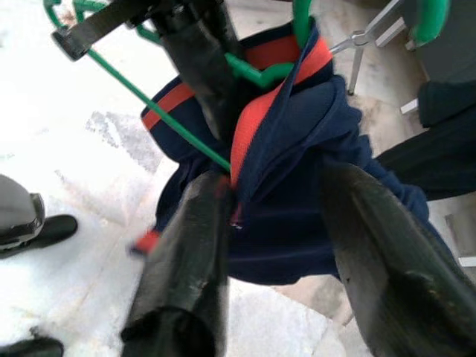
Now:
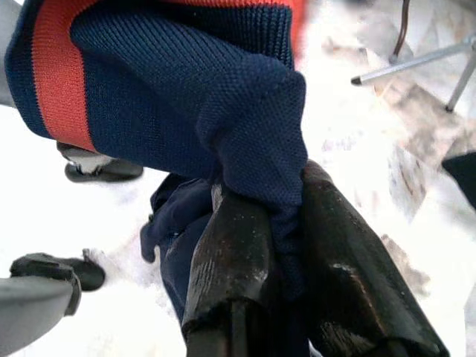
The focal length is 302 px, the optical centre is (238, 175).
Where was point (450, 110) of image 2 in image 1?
[351, 93]
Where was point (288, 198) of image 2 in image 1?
moved
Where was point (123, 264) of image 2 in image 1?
[81, 328]
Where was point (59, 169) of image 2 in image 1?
out of view
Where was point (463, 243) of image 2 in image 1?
hidden
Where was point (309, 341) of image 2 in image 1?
on the gripper
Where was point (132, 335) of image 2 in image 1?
out of view
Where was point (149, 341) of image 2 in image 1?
out of view
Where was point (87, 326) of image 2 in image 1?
out of view
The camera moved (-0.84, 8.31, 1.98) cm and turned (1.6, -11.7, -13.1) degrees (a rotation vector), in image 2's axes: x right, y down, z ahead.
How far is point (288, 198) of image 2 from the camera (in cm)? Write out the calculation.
In image 1: it moved, so can't triangulate
Estimated depth ≈ 6.5 cm
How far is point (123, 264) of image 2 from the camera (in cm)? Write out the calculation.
In image 1: (81, 328)
Lens distortion: small
Corrected for the turn = (81, 328) rotated by (-1.6, 11.7, 13.1) degrees = (123, 294)
Shift in y = 294 − 264 = 30 px
Pixels from centre = 294 − 175 = 119 px
Depth = (focal length × move down − pixels from centre × move ahead) ÷ shift = (302 × 8.31 − 119 × 1.98) ÷ 30 = (2509.62 − 235.62) ÷ 30 = 2274 ÷ 30 = 75.8 cm
